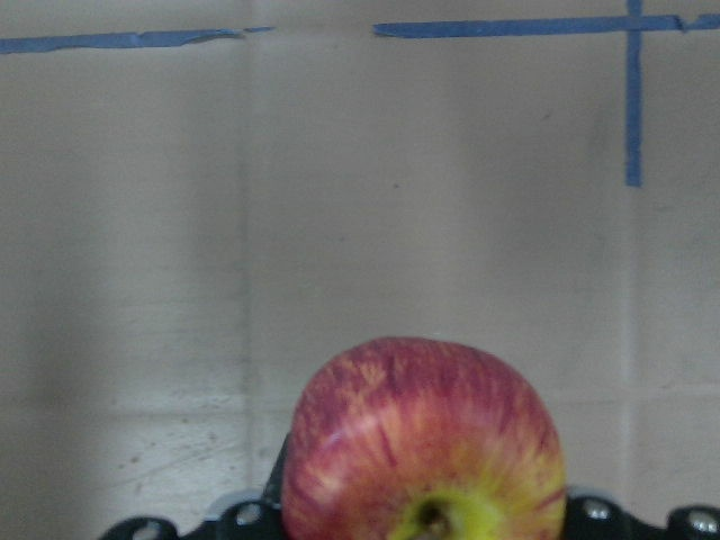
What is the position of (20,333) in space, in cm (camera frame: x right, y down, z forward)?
(-22.1, 4.0, 33.8)

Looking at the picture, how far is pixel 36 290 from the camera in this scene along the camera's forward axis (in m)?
0.337

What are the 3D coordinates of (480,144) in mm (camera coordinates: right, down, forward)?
(77, -82, 335)

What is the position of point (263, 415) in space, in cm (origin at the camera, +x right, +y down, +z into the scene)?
(-6.3, 9.4, 33.9)

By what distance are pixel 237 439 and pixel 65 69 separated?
0.862 feet

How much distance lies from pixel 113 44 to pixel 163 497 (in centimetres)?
29.5

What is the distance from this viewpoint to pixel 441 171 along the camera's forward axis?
0.335 m

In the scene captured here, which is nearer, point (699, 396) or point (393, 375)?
point (393, 375)

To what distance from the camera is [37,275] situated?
0.337m

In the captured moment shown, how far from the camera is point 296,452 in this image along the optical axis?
114 mm

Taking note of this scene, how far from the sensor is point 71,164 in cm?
33.5

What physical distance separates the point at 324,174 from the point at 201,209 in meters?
0.082

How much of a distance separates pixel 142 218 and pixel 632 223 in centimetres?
31.6

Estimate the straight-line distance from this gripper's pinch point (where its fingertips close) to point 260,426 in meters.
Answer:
0.200

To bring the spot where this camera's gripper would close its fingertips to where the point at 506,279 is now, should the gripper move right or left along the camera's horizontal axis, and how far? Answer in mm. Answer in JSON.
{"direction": "right", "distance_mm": 82}

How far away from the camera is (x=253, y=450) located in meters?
0.340

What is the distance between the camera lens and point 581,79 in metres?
0.334

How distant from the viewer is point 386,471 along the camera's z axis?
0.340 feet

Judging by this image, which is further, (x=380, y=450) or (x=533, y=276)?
(x=533, y=276)

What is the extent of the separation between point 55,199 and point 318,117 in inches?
6.99

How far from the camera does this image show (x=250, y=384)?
339 millimetres

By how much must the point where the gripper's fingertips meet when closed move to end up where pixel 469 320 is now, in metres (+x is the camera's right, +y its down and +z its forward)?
(0.058, -0.026, 0.178)

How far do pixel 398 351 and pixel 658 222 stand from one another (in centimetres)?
28.7

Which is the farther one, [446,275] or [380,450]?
[446,275]

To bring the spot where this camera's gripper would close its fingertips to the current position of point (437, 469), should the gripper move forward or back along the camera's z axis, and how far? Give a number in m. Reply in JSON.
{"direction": "back", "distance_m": 0.057}
